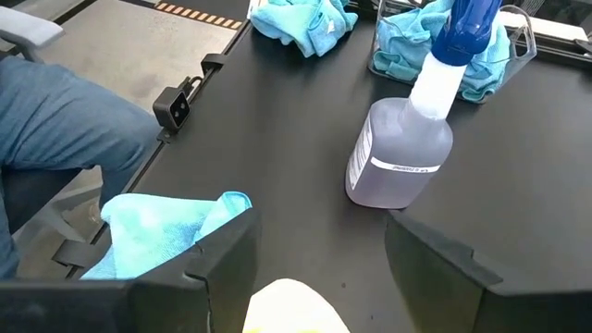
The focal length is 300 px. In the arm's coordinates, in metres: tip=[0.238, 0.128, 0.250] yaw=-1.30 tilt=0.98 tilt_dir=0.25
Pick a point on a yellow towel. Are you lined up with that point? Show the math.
Yellow towel: at (291, 310)
Spot straight below the gripper: (306, 306)
Gap right in the picture ≈ -0.011 m
Gap up in the picture ≈ -0.003 m
Picture right, in the arm's axes = (cos(yaw), sin(yaw)) = (cos(-1.30), sin(-1.30)) = (0.267, -0.964)
Picture up, in the arm's axes = (-sin(yaw), cos(yaw)) = (0.964, 0.267)
Move = gap right × picture right + gap up × picture up = -0.011 × (0.267, -0.964) + (-0.003) × (0.964, 0.267) = (-0.006, 0.010) m
Goal = tip + move = (0.238, 0.128) + (-0.006, 0.010) = (0.232, 0.138) m
Length of the move = √((-0.006)² + 0.010²) = 0.012 m
Lined up (within 0.02 m)? 0.012 < 0.02, so yes
